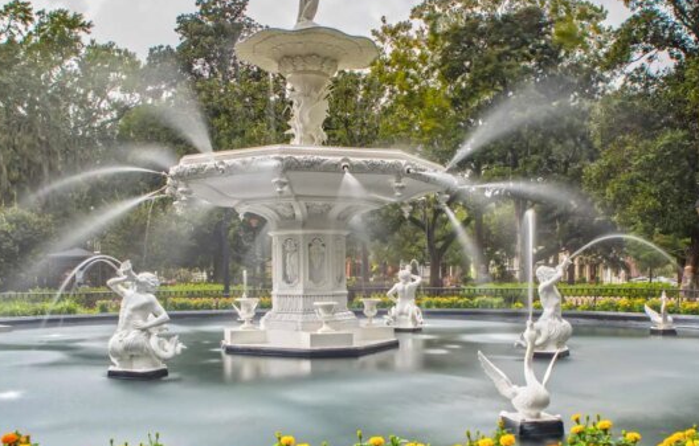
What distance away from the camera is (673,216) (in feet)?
93.4

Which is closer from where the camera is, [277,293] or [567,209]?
[277,293]

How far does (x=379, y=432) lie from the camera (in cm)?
628

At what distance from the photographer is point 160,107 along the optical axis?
37466mm

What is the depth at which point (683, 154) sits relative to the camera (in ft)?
94.7

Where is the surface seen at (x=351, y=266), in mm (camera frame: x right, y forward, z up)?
(237, 75419, -4867)

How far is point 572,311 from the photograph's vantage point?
789 inches

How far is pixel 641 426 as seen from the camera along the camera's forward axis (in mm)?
6436

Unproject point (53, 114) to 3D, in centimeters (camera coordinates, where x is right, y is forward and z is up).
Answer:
(-1691, 3901, 621)

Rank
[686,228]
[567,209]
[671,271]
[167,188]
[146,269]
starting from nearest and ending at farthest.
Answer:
[167,188], [686,228], [567,209], [146,269], [671,271]

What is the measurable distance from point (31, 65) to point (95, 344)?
3004 cm

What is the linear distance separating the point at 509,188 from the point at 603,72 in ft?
24.6

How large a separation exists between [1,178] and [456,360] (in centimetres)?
3558

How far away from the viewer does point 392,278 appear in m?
58.2

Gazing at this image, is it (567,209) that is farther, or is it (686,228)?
(567,209)

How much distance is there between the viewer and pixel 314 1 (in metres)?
14.0

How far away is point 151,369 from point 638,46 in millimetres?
28218

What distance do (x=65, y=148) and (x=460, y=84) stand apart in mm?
23052

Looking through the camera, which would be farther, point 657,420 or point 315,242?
point 315,242

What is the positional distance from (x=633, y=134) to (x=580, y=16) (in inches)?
327

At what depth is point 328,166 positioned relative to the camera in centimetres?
1154

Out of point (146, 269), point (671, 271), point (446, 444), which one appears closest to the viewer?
point (446, 444)

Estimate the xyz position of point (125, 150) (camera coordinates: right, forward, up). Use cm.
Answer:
(-1343, 4077, 437)
